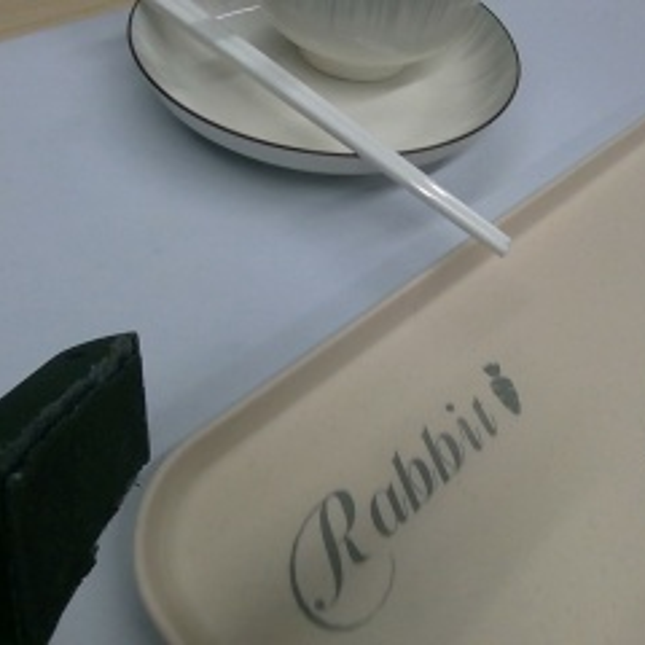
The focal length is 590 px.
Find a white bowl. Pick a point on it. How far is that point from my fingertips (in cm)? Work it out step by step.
Where the fingertips would meet: pixel (399, 361), depth ≈ 11.4 cm
White bowl: pixel (358, 38), depth ≈ 24.6 cm
Forward = object depth - fingertip depth = 24.6 - 11.4 = 13.2 cm
Right of the fingertips ≈ -0.6 cm
Down from the fingertips ≈ -12.8 cm
Total distance = √(forward² + right² + down²) = √(13.2² + (-0.6)² + (-12.8)²) = 18.4 cm
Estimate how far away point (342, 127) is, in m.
0.225
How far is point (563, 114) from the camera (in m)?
0.313
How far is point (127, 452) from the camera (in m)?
0.087
